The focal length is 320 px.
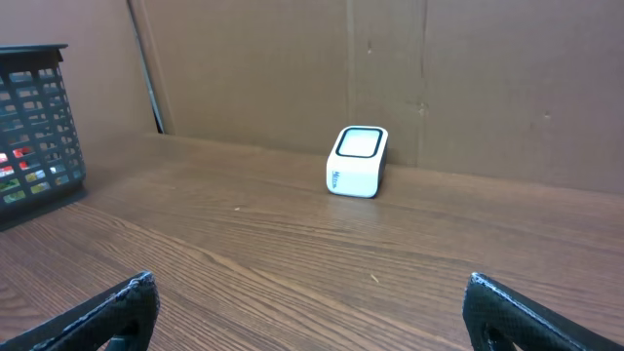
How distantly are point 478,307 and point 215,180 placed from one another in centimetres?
61.1

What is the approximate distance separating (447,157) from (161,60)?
2.796 ft

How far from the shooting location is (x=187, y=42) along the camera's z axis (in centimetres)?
85.7

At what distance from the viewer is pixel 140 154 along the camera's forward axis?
2.776 feet

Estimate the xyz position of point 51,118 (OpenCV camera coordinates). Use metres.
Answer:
(-0.440, -0.095, 0.533)

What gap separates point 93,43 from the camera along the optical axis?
0.910 meters

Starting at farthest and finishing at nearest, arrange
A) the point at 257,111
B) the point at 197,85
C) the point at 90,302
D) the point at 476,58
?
the point at 197,85
the point at 257,111
the point at 476,58
the point at 90,302

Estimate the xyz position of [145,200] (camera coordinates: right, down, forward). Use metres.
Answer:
(-0.306, 0.049, 0.589)

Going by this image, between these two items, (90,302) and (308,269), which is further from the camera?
(308,269)

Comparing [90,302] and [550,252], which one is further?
[550,252]

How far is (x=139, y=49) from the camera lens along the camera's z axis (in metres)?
0.991

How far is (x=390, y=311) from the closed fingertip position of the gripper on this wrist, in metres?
0.259

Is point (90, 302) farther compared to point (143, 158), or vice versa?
point (143, 158)

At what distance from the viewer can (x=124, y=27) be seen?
960mm

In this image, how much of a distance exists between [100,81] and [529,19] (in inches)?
42.24

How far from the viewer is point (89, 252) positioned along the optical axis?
0.451 m

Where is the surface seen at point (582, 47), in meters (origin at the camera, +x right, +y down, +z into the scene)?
(0.385, -0.179, 0.442)

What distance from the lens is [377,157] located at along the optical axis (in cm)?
52.2

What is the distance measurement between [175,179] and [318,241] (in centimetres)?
39.0

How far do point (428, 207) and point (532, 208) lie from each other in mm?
149

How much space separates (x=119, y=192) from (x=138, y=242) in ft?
0.722

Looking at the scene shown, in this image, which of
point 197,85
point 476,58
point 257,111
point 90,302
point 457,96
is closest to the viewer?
point 90,302

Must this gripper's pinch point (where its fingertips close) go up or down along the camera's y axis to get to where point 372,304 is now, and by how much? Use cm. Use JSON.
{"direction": "down", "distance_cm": 10.1}

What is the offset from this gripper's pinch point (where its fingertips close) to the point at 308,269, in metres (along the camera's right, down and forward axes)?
(-0.001, 0.081, 0.288)

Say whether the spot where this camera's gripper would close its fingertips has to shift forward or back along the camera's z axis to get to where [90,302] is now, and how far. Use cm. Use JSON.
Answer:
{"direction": "back", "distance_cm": 2.3}

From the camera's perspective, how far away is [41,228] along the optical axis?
0.524 metres

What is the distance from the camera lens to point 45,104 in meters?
0.521
